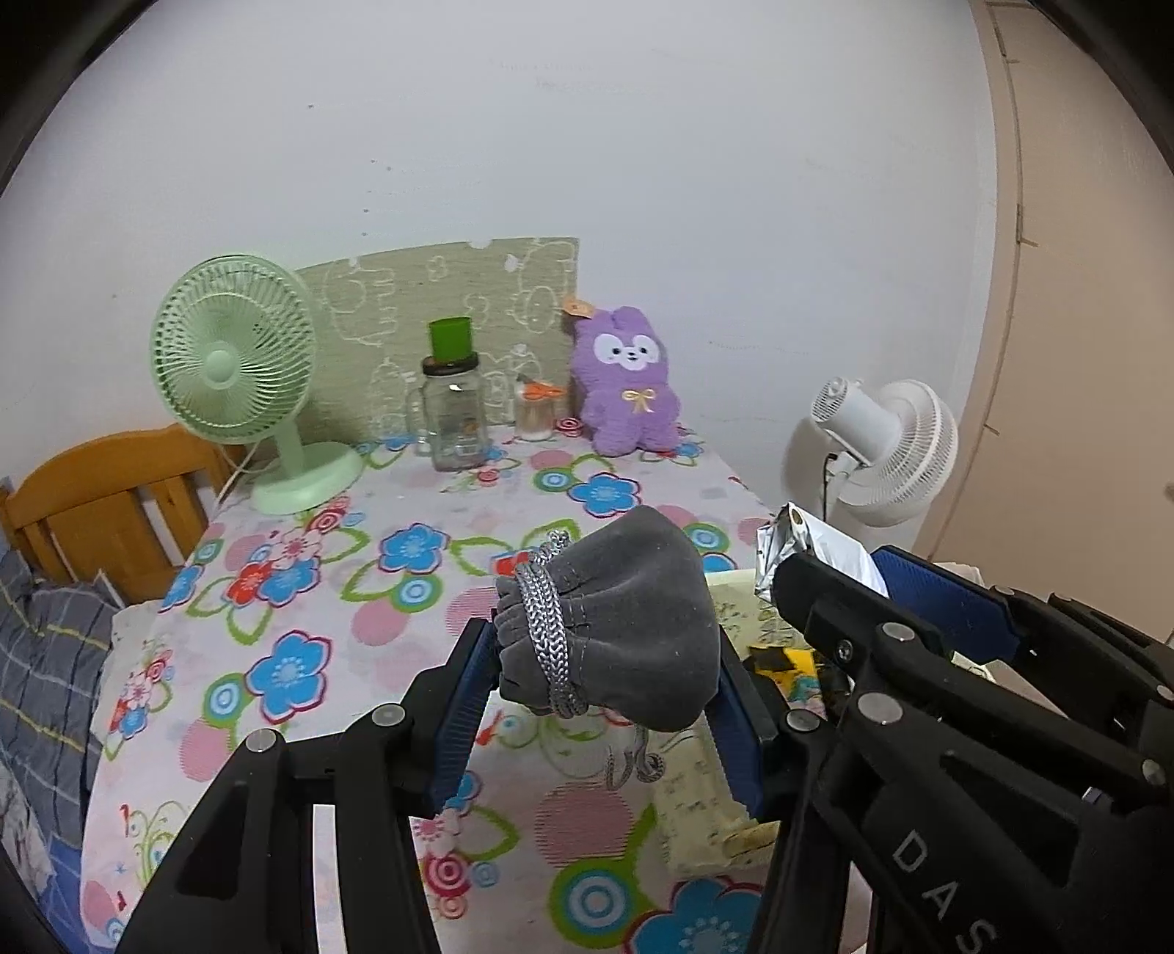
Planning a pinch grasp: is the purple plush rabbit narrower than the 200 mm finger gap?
yes
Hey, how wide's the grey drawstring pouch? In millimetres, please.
51
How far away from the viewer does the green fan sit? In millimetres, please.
319
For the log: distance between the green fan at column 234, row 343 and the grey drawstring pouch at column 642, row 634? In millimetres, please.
471
